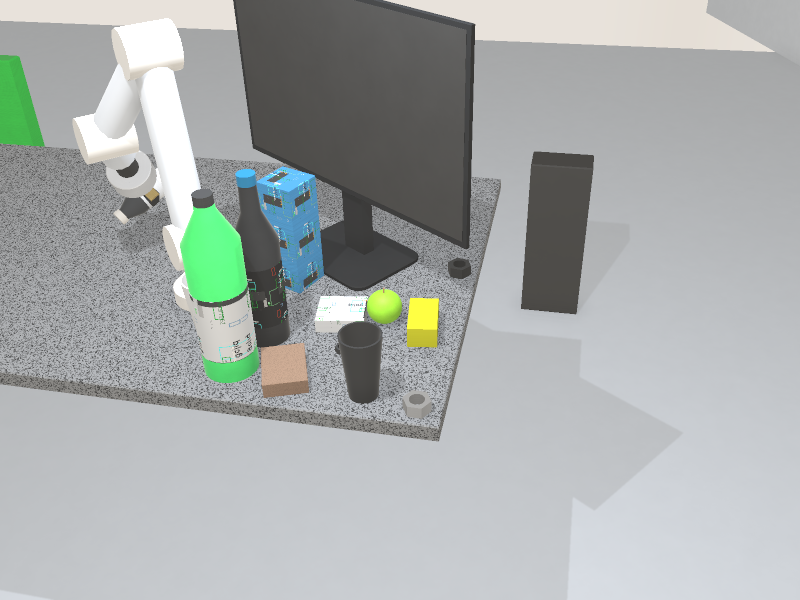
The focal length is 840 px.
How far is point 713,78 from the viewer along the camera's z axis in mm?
4918

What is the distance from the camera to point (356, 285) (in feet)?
5.001

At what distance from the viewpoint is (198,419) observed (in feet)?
8.481

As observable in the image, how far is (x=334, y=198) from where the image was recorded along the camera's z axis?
1830 millimetres

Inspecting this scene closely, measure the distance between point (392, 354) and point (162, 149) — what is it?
500 mm

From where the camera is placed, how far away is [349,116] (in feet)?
4.758

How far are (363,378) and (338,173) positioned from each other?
0.469m

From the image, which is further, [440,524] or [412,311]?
[440,524]

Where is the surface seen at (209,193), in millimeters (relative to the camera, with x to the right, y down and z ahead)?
(-269, -150, 1181)

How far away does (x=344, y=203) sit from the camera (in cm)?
158.8

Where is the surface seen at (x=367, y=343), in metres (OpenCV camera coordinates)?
(-0.049, 0.066, 1.268)

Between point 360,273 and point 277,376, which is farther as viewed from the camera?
point 360,273

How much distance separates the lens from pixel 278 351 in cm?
134.1

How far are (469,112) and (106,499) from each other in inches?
64.81

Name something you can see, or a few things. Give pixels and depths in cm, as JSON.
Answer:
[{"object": "bottle", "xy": [219, 292], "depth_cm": 122.5}]

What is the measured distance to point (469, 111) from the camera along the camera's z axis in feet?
4.065

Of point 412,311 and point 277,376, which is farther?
point 412,311

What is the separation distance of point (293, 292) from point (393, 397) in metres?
0.348
